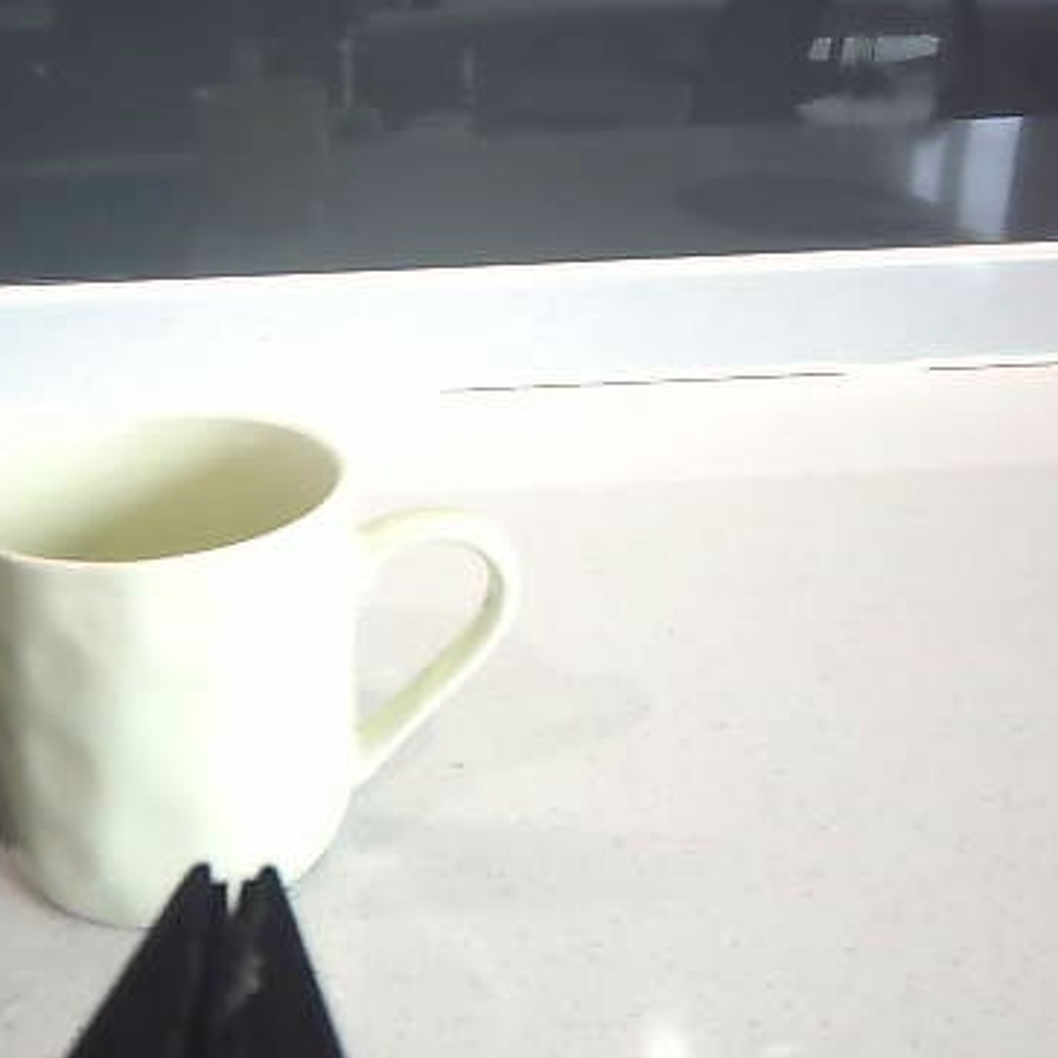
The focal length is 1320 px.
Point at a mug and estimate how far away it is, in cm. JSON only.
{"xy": [161, 572], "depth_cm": 25.5}
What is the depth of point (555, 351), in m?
0.623
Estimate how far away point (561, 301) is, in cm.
61.5
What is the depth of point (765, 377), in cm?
62.9
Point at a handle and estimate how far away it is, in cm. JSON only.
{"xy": [394, 718], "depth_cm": 31.4}
